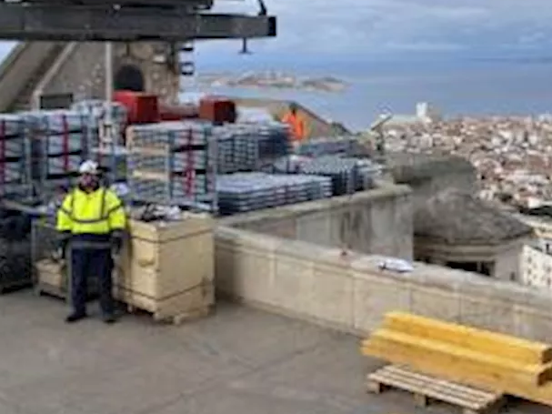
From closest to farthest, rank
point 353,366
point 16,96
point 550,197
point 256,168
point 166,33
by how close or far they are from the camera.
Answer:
point 166,33, point 353,366, point 256,168, point 16,96, point 550,197

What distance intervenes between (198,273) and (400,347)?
313 centimetres

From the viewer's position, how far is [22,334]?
10592mm

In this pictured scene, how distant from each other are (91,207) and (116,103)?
10.2 metres

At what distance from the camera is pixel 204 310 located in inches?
442

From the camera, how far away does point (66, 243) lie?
11.1 m

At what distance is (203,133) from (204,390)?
4.87 m

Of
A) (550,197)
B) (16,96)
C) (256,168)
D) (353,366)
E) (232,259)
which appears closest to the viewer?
(353,366)

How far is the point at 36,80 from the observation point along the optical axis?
31.6 meters

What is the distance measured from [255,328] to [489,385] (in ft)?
10.5

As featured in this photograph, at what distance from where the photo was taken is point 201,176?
508 inches

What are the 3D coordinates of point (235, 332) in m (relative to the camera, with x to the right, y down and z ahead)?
(-0.45, 1.40, 10.57)

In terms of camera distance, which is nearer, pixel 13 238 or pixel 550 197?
pixel 13 238

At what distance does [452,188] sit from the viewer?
27062mm

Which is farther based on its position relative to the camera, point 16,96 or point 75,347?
point 16,96

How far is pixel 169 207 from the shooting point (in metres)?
12.2

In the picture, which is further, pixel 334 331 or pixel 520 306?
pixel 334 331

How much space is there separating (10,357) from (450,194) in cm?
1491

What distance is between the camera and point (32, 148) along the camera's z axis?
1310 centimetres

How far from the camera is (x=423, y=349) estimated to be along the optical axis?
873 centimetres

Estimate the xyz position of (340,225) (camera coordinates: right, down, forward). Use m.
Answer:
(1.04, 0.30, 15.39)

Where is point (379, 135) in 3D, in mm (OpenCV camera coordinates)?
(3405, -2366, 31650)

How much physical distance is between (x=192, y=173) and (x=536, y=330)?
5.54m
